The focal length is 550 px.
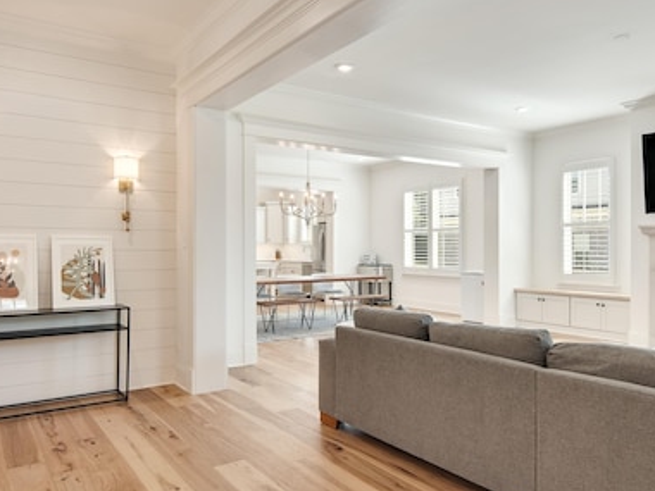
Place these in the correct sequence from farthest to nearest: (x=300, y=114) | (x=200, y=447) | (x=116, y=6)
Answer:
1. (x=300, y=114)
2. (x=116, y=6)
3. (x=200, y=447)

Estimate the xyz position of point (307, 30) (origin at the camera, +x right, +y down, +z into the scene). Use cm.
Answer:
(-10, -116, 304)

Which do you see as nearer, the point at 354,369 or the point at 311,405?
the point at 354,369

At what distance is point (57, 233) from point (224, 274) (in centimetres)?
129

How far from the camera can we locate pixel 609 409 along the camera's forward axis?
78.2 inches

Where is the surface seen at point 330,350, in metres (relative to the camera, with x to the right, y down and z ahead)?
(0.03, 0.71, 3.65)

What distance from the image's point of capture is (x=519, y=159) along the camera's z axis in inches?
305

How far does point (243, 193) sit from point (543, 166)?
4.48 meters

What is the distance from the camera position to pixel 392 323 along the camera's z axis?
10.6ft

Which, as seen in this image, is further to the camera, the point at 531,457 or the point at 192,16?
the point at 192,16

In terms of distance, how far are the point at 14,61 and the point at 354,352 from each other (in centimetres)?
329

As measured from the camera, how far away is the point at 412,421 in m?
2.91

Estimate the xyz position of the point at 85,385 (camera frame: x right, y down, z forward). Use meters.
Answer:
(-1.92, 1.12, 4.49)

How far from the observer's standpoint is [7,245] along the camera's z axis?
164 inches

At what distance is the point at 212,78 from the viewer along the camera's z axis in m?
4.20

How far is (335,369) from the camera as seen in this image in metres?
3.60

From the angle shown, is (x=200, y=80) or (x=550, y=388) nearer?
(x=550, y=388)

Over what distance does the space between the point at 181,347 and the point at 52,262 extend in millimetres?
1207

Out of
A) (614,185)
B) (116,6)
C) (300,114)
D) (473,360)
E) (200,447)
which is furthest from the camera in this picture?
(614,185)

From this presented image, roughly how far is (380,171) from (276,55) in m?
7.77

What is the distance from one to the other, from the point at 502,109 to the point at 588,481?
17.1ft

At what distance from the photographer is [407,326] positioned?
10.2 ft

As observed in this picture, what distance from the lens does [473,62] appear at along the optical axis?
16.1 feet
